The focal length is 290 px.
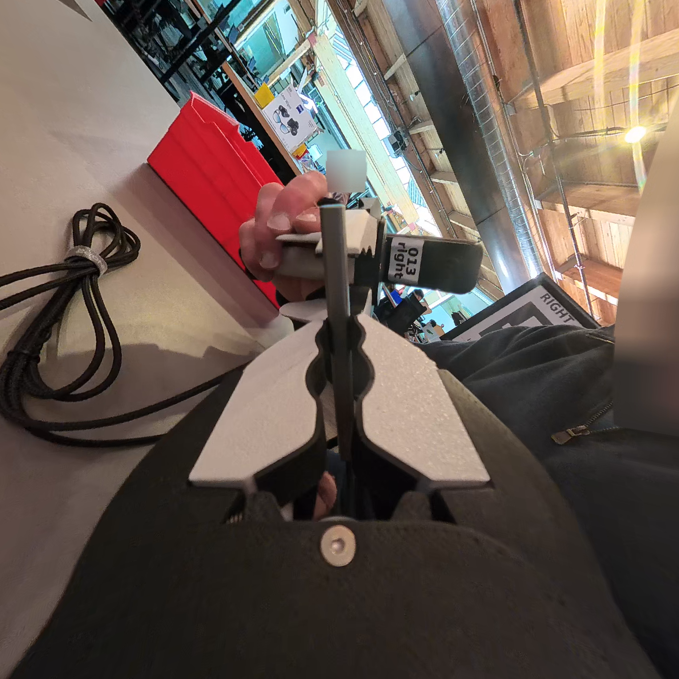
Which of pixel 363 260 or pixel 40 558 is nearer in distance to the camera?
pixel 40 558

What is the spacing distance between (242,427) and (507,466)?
0.063 m

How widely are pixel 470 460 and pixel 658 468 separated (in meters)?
0.285

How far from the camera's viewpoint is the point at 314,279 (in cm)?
23.8

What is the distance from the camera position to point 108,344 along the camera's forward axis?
19.9cm

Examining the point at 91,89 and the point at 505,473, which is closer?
the point at 505,473

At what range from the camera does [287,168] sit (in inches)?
65.77

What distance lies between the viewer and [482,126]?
337.4 cm

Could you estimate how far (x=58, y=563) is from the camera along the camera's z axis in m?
0.124

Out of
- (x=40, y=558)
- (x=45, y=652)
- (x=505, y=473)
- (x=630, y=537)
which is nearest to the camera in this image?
(x=45, y=652)

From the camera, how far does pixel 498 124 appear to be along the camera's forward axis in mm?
3298

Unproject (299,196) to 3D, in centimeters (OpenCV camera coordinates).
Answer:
(-2.7, -9.4, 19.5)

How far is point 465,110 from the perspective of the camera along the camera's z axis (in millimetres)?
3606

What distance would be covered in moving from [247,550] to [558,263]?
225.50 inches

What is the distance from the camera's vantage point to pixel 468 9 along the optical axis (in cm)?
283.6

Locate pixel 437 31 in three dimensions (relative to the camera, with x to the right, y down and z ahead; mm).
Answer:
(1083, -3381, 3266)

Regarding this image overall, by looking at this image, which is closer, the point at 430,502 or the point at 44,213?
the point at 430,502

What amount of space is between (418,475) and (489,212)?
16.768ft

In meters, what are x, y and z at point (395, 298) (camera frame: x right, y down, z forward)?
(0.622, -0.450, 3.270)

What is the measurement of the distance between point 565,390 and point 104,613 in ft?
1.256

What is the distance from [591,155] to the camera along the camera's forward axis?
3.161 metres

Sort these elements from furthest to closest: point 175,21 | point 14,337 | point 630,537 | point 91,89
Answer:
point 175,21 > point 91,89 > point 630,537 > point 14,337

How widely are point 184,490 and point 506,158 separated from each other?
4530 mm
